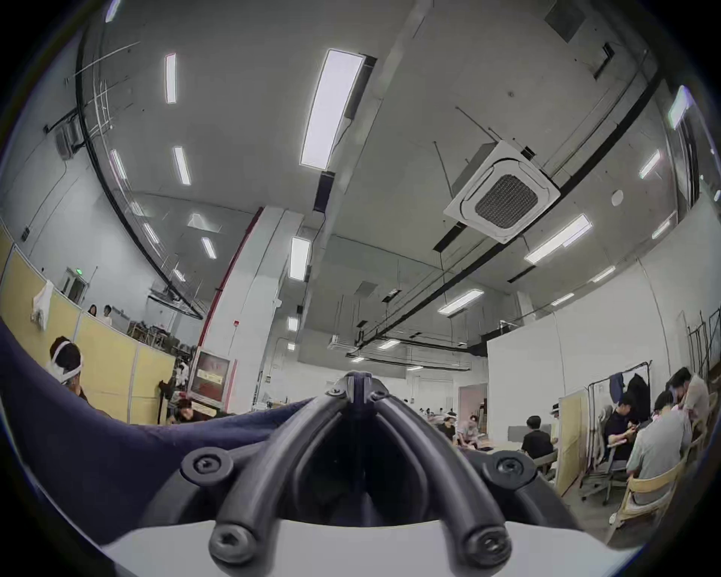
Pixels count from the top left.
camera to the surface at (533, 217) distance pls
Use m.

Approximately 1.87 metres

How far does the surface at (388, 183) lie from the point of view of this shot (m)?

Approximately 3.98 metres

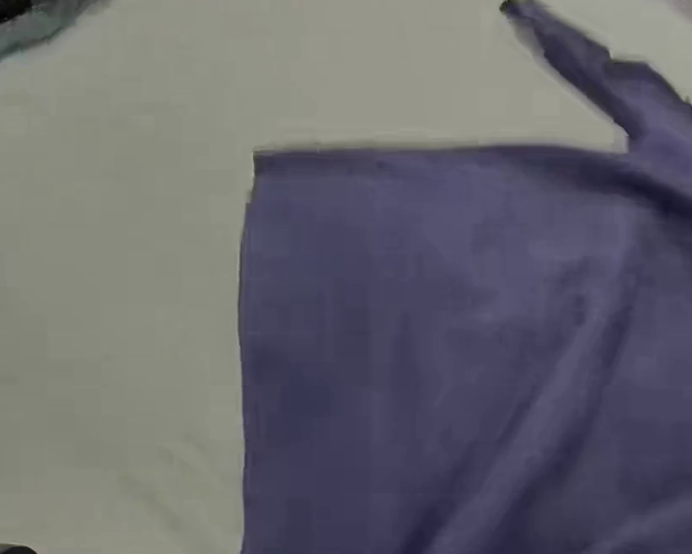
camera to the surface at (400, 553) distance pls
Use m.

Approximately 0.18 metres

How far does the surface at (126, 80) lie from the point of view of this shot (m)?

Approximately 0.48 metres

